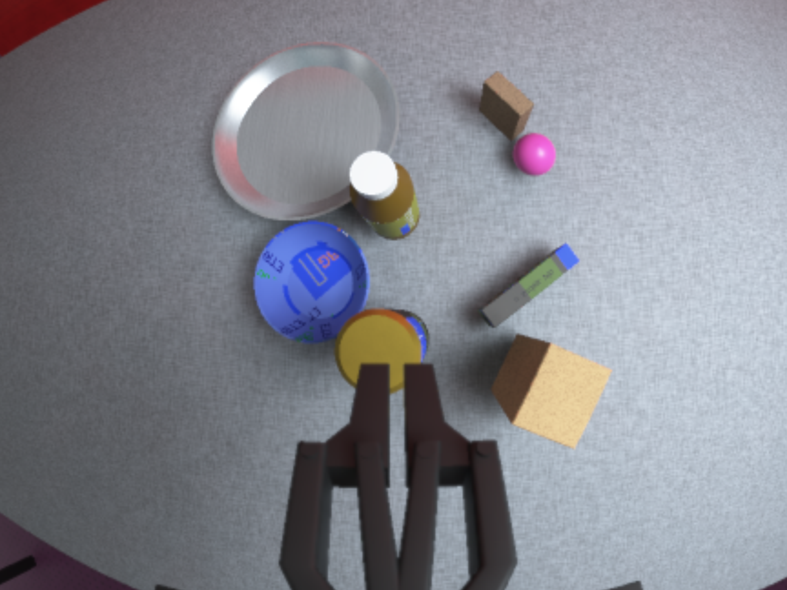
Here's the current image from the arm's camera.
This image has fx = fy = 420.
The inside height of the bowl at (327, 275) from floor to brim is 3.0 cm.
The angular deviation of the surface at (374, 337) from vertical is 90°.
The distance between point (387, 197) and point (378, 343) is 10.0 cm.
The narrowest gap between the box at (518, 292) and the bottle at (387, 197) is 9.2 cm.
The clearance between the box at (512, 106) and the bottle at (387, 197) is 10.9 cm.
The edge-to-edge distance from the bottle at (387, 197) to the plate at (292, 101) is 0.7 cm.
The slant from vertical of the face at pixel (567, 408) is 90°.
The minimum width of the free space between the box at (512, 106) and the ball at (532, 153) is 0.7 cm.
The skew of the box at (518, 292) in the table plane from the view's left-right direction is 36°.
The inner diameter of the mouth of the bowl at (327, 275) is 10.1 cm.
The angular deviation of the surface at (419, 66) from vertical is 90°.
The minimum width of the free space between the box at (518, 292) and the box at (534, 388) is 2.0 cm.
